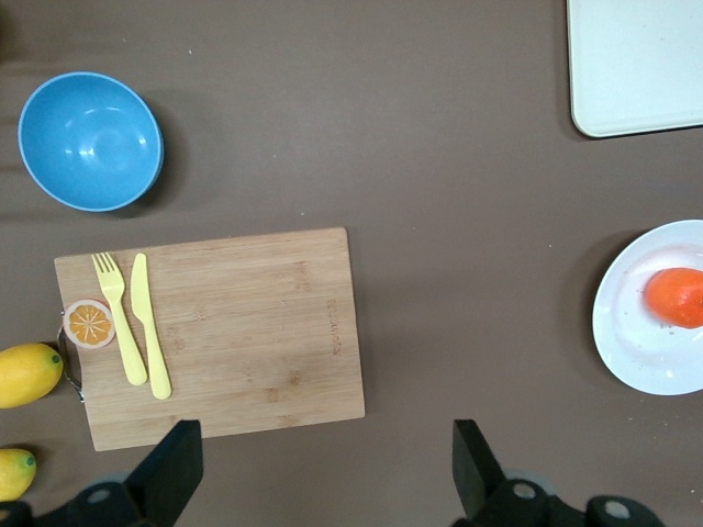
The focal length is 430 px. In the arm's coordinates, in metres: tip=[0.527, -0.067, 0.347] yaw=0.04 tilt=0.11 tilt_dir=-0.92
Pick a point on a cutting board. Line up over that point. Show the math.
Cutting board: at (255, 313)
Where the gripper would land: (327, 270)
Error right in the image ~ -0.085 m
Error up in the image ~ -0.049 m
Image right, in the arm's axes = (cos(yaw), sin(yaw)) = (cos(0.04), sin(0.04)) = (0.999, 0.040)
Image up, in the arm's axes = (-sin(yaw), cos(yaw)) = (-0.040, 0.999)
Move = error right * image right + error up * image up = -0.085 * (0.999, 0.040) + (-0.049) * (-0.040, 0.999) = (-0.083, -0.052) m
Goal = tip + move = (0.527, -0.067) + (-0.083, -0.052) = (0.444, -0.119) m
Distance to move = sqrt((-0.083)**2 + (-0.052)**2) = 0.098 m
Lined up before moving (within 0.02 m)? 0.098 >= 0.02, so no
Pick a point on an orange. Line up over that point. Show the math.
Orange: at (89, 324)
Where the gripper would land: (327, 270)
Error right in the image ~ -0.271 m
Error up in the image ~ -0.052 m
Image right, in the arm's axes = (cos(yaw), sin(yaw)) = (cos(0.04), sin(0.04)) = (0.999, 0.040)
Image up, in the arm's axes = (-sin(yaw), cos(yaw)) = (-0.040, 0.999)
Move = error right * image right + error up * image up = -0.271 * (0.999, 0.040) + (-0.052) * (-0.040, 0.999) = (-0.269, -0.063) m
Goal = tip + move = (0.527, -0.067) + (-0.269, -0.063) = (0.258, -0.130) m
Distance to move = sqrt((-0.269)**2 + (-0.063)**2) = 0.276 m
Lined up before moving (within 0.02 m)? 0.276 >= 0.02, so no
